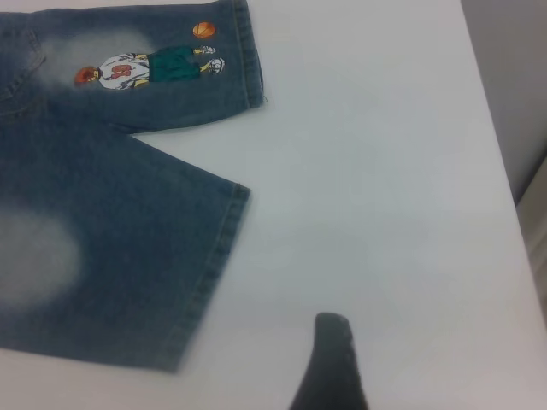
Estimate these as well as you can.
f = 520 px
What's the difference between how far the spot at <234, 142> is and how far the spot at <445, 282> is from the camera? Report lengths in cm. Answer in a sentence. The spot at <234, 142> is farther from the camera than the spot at <445, 282> by 9.9 cm.
is the spot at <449, 242> further away than 30 cm from cam yes
Please tell me whether the spot at <460, 300> or the spot at <430, 24> is farther from the camera. Answer in a sentence. Between the spot at <460, 300> and the spot at <430, 24>, the more distant from the lens is the spot at <430, 24>.
Give me the direct distance from the spot at <445, 282> to the spot at <460, 300>. Report lengths in cm. Answer in a sentence. Between the spot at <445, 282> and the spot at <460, 300>, the distance is 1.9 cm.
How far from the camera would you say the spot at <263, 120> is? Report lengths in cm. Answer in a sentence. Relative to the camera, the spot at <263, 120> sits at a depth of 56.9 cm.
Give me the direct distance from the spot at <263, 120> to the spot at <273, 212>. Report lengths in cm. Answer in a sentence. Going straight from the spot at <263, 120> to the spot at <273, 212> covers 11.9 cm.
What is the depth value of the spot at <273, 212>? Report lengths in cm. Answer in a sentence. Seen from the camera, the spot at <273, 212> lies at a depth of 50.7 cm.
Give the 3D distance separating the spot at <234, 142> and the spot at <430, 24>. Report lengths in cm. Answer in a sentence. In the real scene, the spot at <234, 142> and the spot at <430, 24> are separated by 28.6 cm, point to point.
